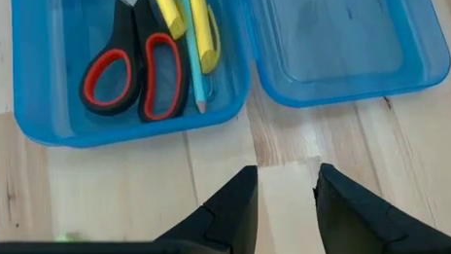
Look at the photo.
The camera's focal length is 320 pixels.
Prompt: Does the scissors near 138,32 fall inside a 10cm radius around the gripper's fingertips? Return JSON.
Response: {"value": false}

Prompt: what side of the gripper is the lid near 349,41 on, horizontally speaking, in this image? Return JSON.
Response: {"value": "right"}

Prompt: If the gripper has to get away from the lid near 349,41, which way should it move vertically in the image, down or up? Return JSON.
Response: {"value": "down"}

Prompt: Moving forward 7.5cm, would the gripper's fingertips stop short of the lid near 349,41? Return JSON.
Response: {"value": true}

